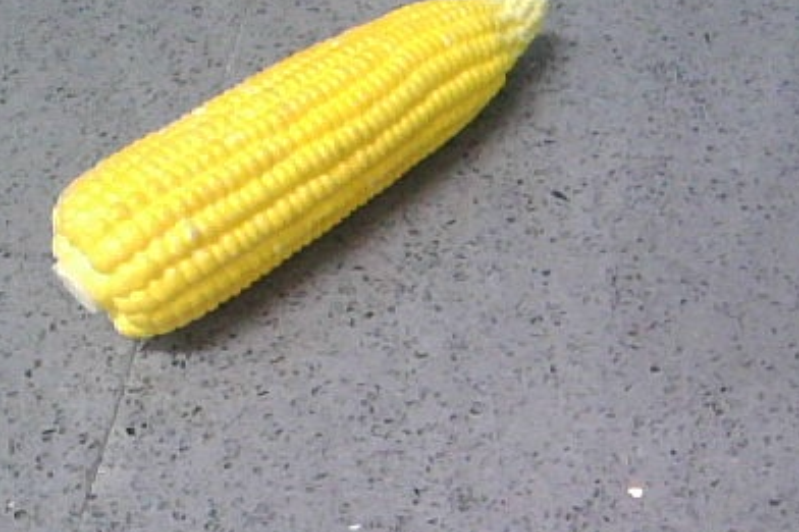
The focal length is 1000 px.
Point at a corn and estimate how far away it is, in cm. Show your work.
Location: (182, 217)
Edges: (263, 71), (348, 213)
Apparent size = sqrt((348 - 263)**2 + (213 - 71)**2) = 165 px
Actual size ~ 4.7 cm
Depth = focal length * actual size / apparent size = 1000 * 4.7 / 165 = 28.5 cm
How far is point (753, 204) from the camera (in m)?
0.334
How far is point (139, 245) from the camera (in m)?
0.267
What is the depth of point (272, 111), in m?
0.289
